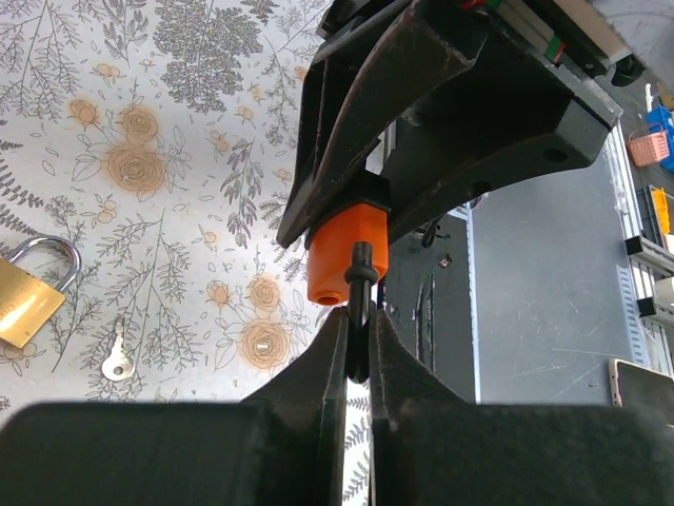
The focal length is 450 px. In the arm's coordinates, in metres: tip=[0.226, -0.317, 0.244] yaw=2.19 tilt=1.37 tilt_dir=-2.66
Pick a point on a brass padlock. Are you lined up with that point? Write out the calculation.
Brass padlock: at (2, 299)
Going straight down, the gripper lands at: (190, 402)
Gap right in the image ≈ -0.122 m
Gap up in the image ≈ 0.046 m
Image right, in the arm's axes = (cos(yaw), sin(yaw)) = (cos(2.19), sin(2.19)) = (-0.580, 0.814)
Image up, in the arm's axes = (-sin(yaw), cos(yaw)) = (-0.814, -0.580)
Move = gap right * image right + gap up * image up = -0.122 * (-0.580, 0.814) + 0.046 * (-0.814, -0.580) = (0.033, -0.126) m
Goal = tip + move = (0.226, -0.317) + (0.033, -0.126) = (0.259, -0.443) m
Length of the move = sqrt(0.033^2 + (-0.126)^2) = 0.130 m
Lined up (within 0.02 m)? 0.130 >= 0.02, so no
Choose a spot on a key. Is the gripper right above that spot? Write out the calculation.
Key: at (117, 368)
Going straight down, the gripper lands at: (190, 402)
Gap right in the image ≈ -0.051 m
Gap up in the image ≈ 0.018 m
Image right, in the arm's axes = (cos(yaw), sin(yaw)) = (cos(2.19), sin(2.19)) = (-0.580, 0.814)
Image up, in the arm's axes = (-sin(yaw), cos(yaw)) = (-0.814, -0.580)
Move = gap right * image right + gap up * image up = -0.051 * (-0.580, 0.814) + 0.018 * (-0.814, -0.580) = (0.015, -0.052) m
Goal = tip + move = (0.226, -0.317) + (0.015, -0.052) = (0.241, -0.369) m
Length of the move = sqrt(0.015^2 + (-0.052)^2) = 0.054 m
Lined up (within 0.02 m)? 0.054 >= 0.02, so no
